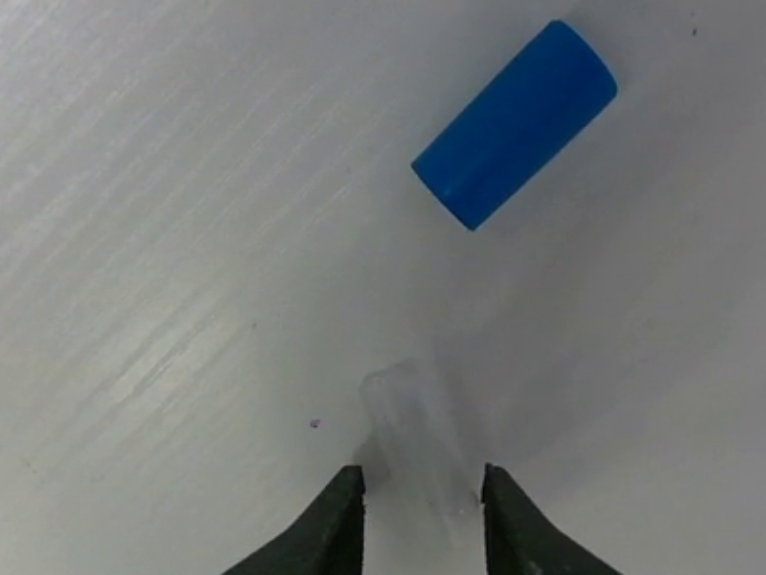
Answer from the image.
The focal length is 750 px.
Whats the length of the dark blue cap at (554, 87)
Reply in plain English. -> Probably 3.1cm.
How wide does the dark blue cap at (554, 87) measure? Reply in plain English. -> 1.4cm or so.
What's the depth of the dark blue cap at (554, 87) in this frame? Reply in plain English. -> The dark blue cap at (554, 87) sits about 11.0cm away.
